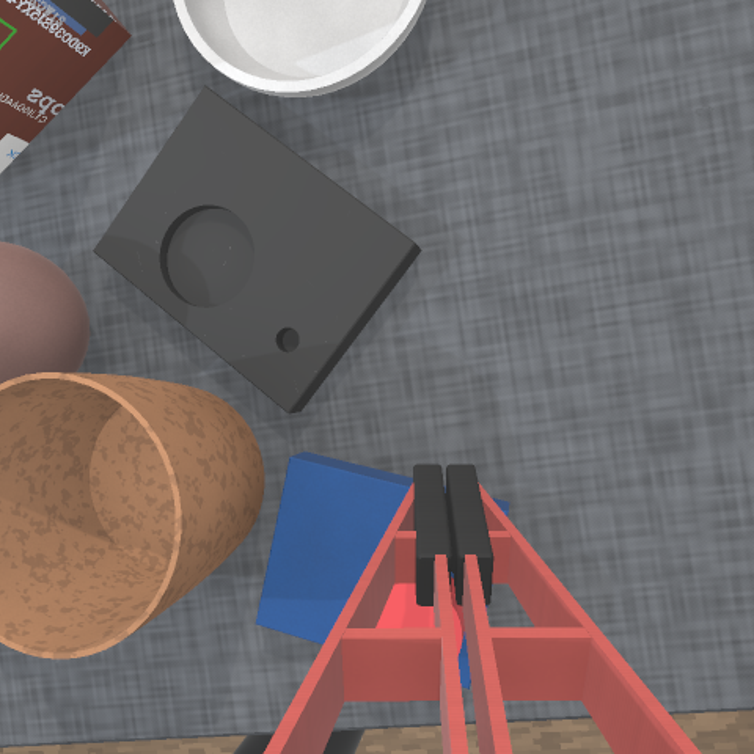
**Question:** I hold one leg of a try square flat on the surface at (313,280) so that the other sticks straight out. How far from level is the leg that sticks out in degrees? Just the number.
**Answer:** 90

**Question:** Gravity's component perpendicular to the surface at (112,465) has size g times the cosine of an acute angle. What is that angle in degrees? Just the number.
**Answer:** 0

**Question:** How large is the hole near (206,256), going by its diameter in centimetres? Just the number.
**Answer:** 3

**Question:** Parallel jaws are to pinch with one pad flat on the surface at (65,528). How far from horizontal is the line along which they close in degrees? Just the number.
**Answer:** 6

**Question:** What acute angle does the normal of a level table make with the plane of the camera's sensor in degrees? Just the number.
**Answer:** 77

